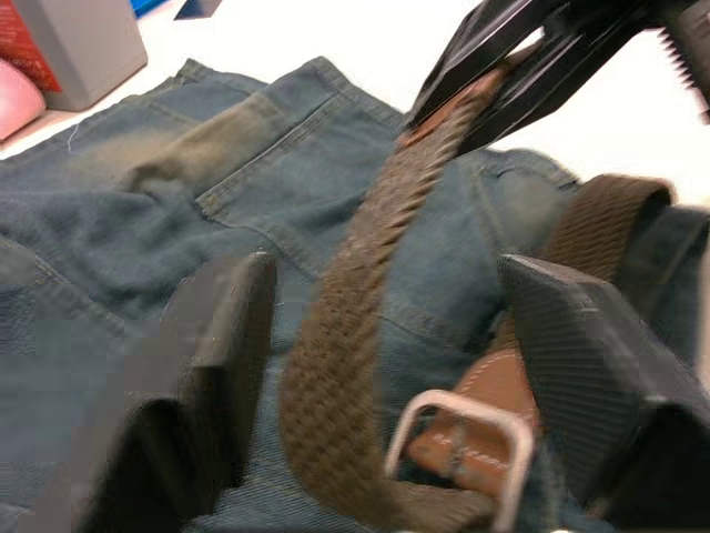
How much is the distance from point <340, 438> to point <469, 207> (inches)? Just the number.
8.2
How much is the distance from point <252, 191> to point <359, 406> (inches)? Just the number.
9.0
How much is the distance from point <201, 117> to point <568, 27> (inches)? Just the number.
12.7
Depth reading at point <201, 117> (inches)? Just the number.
15.0
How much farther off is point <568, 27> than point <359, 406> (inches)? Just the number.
1.8
